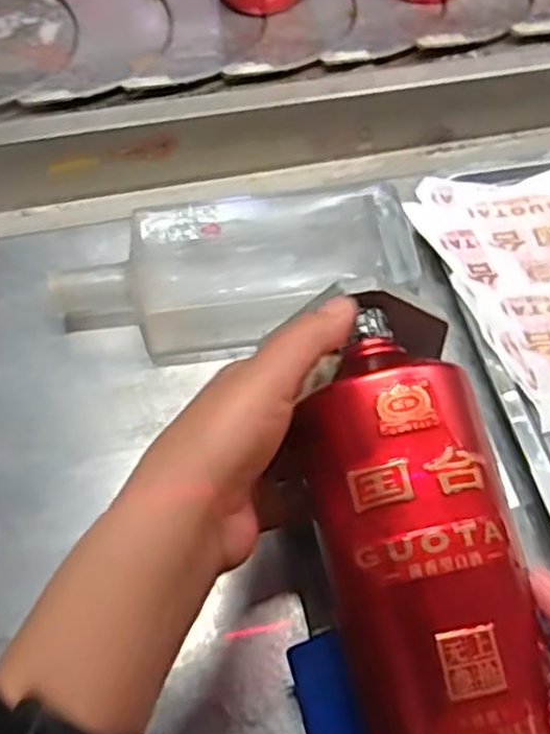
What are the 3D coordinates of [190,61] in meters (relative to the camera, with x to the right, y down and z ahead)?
(-0.067, -0.244, 0.607)

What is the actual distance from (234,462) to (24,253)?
332 millimetres

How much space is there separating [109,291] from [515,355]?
10.04 inches

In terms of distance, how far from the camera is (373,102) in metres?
0.59

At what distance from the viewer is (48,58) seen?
0.62m

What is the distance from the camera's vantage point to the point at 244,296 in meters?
0.47

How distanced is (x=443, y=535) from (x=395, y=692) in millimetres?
67

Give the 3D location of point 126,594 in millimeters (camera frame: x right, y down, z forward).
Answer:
(-50, 76, 271)

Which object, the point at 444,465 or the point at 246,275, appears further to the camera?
the point at 246,275

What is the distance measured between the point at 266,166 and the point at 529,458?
0.30 m

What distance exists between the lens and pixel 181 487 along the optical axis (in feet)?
0.94

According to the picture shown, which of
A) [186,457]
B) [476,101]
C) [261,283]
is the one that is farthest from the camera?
[476,101]

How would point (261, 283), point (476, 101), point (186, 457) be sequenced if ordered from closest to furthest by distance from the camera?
1. point (186, 457)
2. point (261, 283)
3. point (476, 101)

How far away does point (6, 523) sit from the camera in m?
0.46

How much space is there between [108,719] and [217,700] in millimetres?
135

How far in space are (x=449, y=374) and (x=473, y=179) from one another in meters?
0.26

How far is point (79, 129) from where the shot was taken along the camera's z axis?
0.56 meters

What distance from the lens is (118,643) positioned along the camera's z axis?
0.27 m

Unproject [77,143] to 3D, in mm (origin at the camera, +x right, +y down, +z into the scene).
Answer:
(-145, -165, 567)

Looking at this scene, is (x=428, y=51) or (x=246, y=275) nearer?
(x=246, y=275)

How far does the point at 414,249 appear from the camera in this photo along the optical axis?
1.676ft

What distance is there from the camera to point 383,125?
61.2 cm
